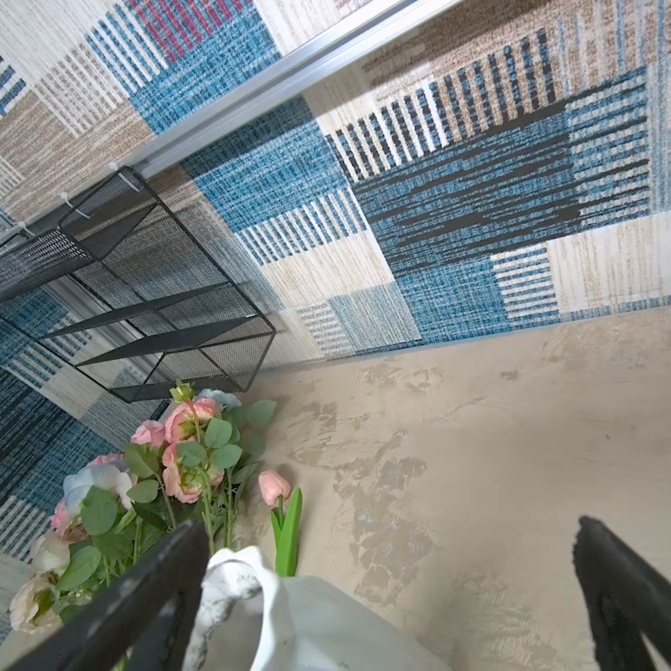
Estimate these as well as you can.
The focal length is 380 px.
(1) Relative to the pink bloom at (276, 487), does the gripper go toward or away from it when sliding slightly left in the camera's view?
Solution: toward
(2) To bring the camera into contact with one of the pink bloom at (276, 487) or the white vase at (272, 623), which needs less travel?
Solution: the white vase
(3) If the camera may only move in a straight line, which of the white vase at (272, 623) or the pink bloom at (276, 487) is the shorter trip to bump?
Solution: the white vase
